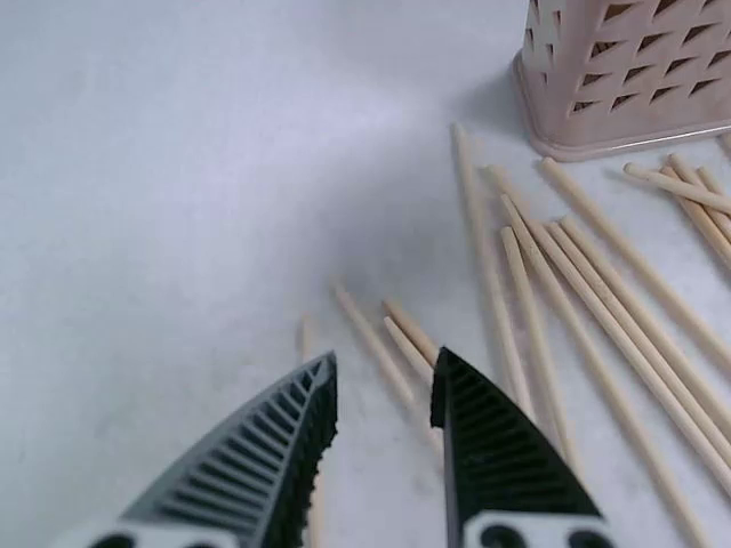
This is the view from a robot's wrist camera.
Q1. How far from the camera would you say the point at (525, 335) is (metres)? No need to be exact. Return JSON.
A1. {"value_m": 0.20}

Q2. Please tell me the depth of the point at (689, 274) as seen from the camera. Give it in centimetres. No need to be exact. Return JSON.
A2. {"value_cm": 20}

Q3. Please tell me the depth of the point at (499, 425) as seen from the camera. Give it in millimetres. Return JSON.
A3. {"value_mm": 100}

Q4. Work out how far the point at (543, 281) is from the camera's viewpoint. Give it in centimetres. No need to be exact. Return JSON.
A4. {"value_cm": 20}

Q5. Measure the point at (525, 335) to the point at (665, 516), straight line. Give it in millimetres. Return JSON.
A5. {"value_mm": 74}

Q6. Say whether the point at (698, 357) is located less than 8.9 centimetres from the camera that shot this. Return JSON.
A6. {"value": false}

